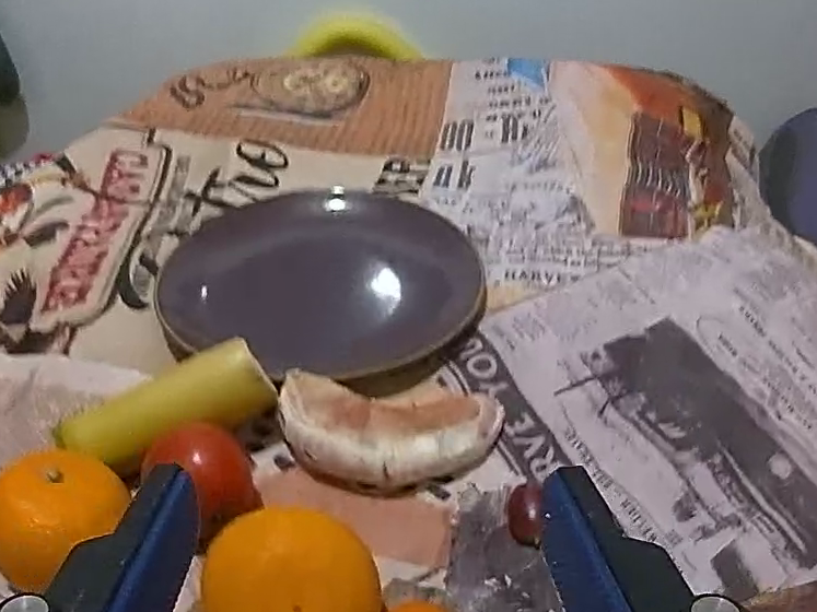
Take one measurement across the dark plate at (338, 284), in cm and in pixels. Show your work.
True size ~ 19.3 cm
Edges: (159, 284), (485, 284)
Size in the image = 485 - 159 = 326 px
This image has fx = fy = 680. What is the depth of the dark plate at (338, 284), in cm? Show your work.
Depth = focal length * true size / size in the image = 680 * 19.3 / 326 = 40.3 cm
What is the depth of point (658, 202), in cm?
47.4
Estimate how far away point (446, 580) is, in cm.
25.6
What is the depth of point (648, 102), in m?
0.61
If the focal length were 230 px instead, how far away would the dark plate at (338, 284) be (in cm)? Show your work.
Depth = focal length * true size / size in the image = 230 * 19.3 / 326 = 13.6 cm
